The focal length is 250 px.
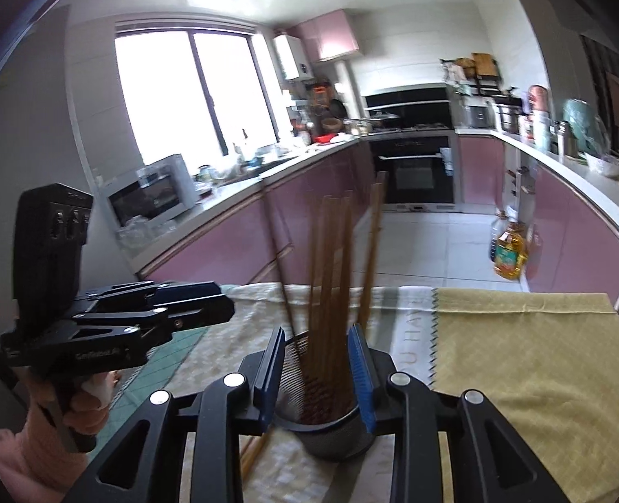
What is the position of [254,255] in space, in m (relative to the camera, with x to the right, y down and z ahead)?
(-0.241, 0.016, 1.079)

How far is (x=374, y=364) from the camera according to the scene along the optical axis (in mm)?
88

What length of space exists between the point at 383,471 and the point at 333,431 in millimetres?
96

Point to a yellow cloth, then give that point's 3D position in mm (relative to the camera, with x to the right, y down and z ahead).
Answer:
[517,357], at (229, 110, 184)

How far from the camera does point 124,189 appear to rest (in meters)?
0.717

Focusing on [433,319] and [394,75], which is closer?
[433,319]

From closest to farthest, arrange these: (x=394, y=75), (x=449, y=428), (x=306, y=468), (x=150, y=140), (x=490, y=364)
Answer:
(x=449, y=428), (x=306, y=468), (x=490, y=364), (x=150, y=140), (x=394, y=75)

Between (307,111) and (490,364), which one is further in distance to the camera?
(307,111)

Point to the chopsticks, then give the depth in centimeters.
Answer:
(345,282), 17.7 centimeters

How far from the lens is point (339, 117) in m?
2.525

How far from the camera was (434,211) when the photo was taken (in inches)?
85.84

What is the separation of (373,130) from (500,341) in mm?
2452

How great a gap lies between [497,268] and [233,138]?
6.276 feet

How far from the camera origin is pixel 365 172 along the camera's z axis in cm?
230.8

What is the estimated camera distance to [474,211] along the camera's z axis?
1.957m

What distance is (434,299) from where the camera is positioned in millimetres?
296

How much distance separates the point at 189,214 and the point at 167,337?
85.9 centimetres

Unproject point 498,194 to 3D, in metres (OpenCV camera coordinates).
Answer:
(1.667, -0.549, 1.717)

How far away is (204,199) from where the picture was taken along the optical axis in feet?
3.665
